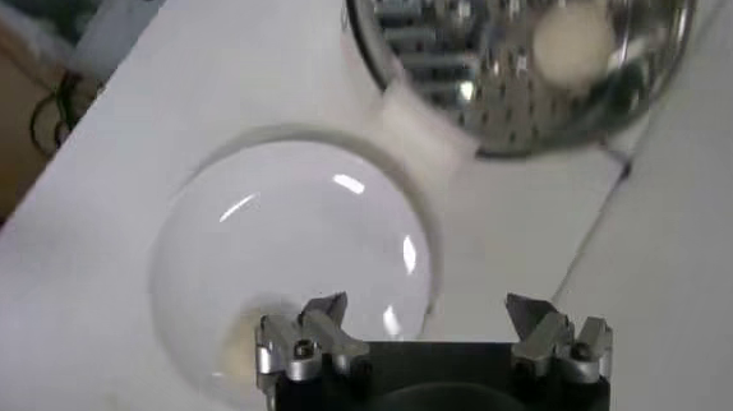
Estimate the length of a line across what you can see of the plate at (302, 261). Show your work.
Actual span: about 32.4 cm
Opposite edges: (152, 310), (423, 199)
Span in pixels = sqrt((423 - 152)^2 + (310 - 199)^2) = 293 px
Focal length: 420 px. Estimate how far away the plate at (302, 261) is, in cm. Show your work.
Depth = focal length * actual span / span in pixels = 420 * 32.4 / 293 = 46.4 cm
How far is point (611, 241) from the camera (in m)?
0.580
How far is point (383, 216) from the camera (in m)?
0.497
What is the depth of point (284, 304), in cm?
48.6
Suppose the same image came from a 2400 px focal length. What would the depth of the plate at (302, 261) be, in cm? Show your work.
Depth = focal length * actual span / span in pixels = 2400 * 32.4 / 293 = 265.4 cm
